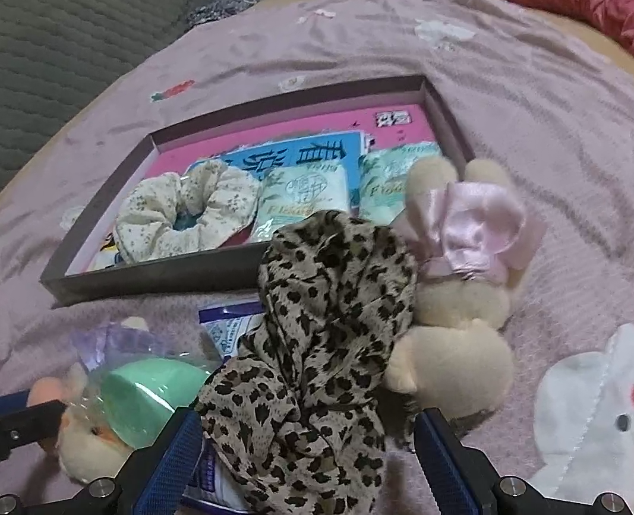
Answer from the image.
Operator: Looking at this photo, what's the depth of the point at (151, 81)?
Robot: Looks like 60.4 cm.
Operator: Looking at this photo, what's the depth of the point at (485, 155)?
Robot: Looks like 24.1 cm.
Operator: Looking at this photo, what's the depth of the point at (577, 439)?
Robot: Looks like 10.9 cm.
Operator: Looking at this photo, what's the depth of the point at (400, 479)?
Robot: Looks like 12.2 cm.
Operator: Looking at this photo, what's the depth of the point at (406, 417)?
Robot: Looks like 13.4 cm.
Operator: Looking at this photo, what's the depth of the point at (267, 69)?
Robot: Looks like 45.9 cm.
Operator: Please verify whether the lens is less than 100 cm from the point at (272, 60). Answer yes or no.
Robot: Yes
